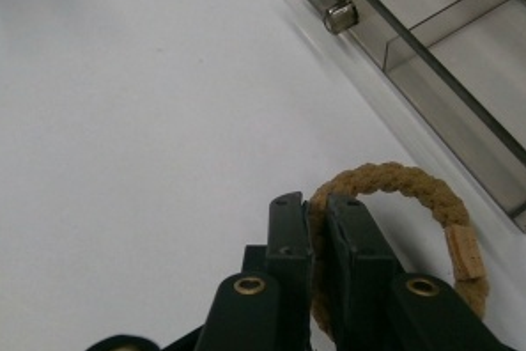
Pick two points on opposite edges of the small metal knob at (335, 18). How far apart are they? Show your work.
True size ≈ 1.2 cm
Edge pixels: (324, 24), (354, 9)
Size in pixels = √((354 - 324)² + (24 - 9)²) = 34 px
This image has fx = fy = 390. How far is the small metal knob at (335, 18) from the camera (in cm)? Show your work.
Depth = focal length · true size / size in pixels = 390 · 1.2 / 34 = 13.8 cm
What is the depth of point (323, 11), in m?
0.152
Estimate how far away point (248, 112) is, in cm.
15.9
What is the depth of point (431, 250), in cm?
12.8
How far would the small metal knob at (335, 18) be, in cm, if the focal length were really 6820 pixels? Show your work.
Depth = focal length · true size / size in pixels = 6820 · 1.2 / 34 = 240.7 cm
